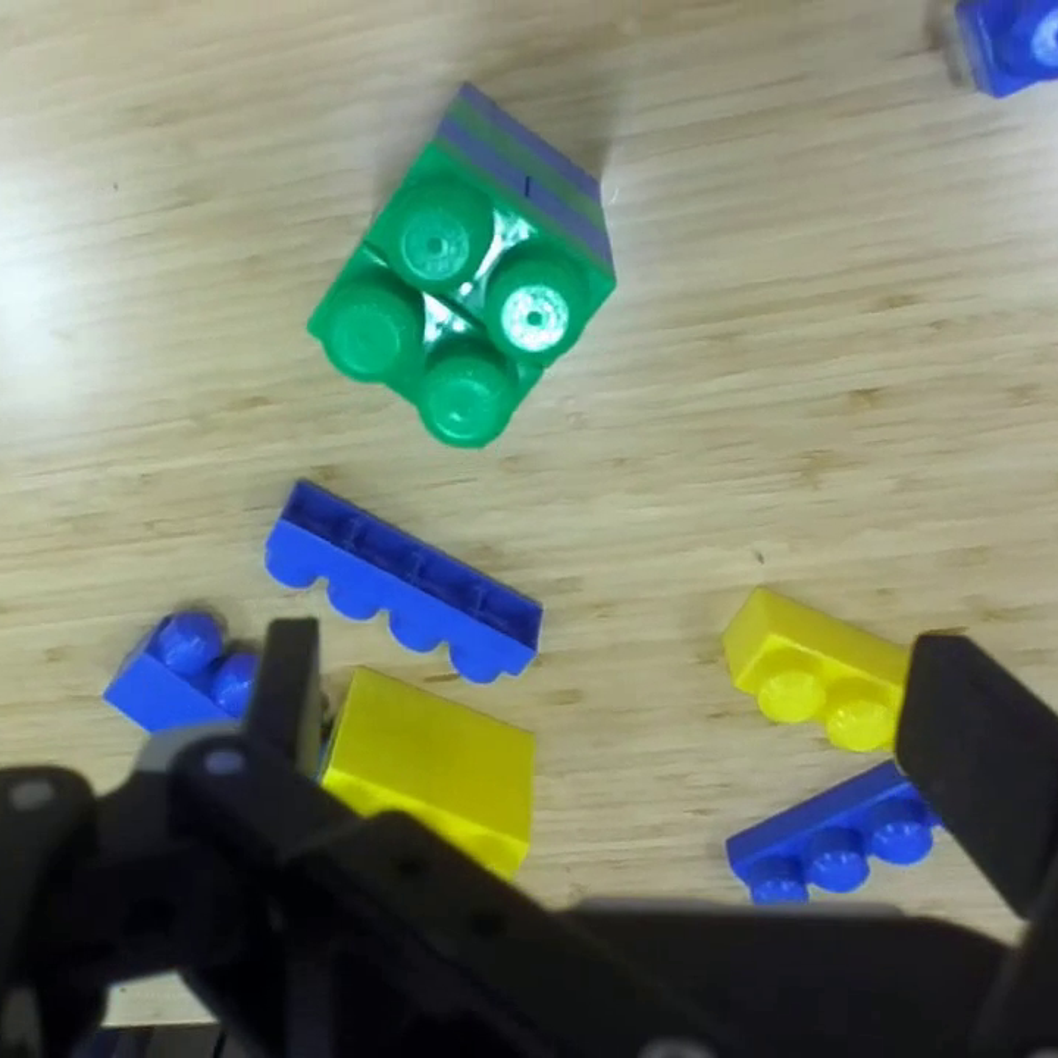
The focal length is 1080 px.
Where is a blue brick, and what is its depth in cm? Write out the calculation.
Location: (180, 685)
Endpoints: (145, 729), (222, 644)
Size in pixels = sqrt((222 - 145)**2 + (729 - 644)**2) = 115 px
Real size ~ 5.7 cm
Distance from the camera = focal length * real size / size in pixels = 1080 * 5.7 / 115 = 53.5 cm
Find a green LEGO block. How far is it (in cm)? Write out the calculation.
Location: (466, 296)
Endpoints: (398, 394), (529, 202)
Size in pixels = sqrt((529 - 398)**2 + (394 - 202)**2) = 232 px
Real size ~ 6.3 cm
Distance from the camera = focal length * real size / size in pixels = 1080 * 6.3 / 232 = 29.3 cm
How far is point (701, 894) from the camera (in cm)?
58.0
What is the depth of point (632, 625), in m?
0.501
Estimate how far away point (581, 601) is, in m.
0.498
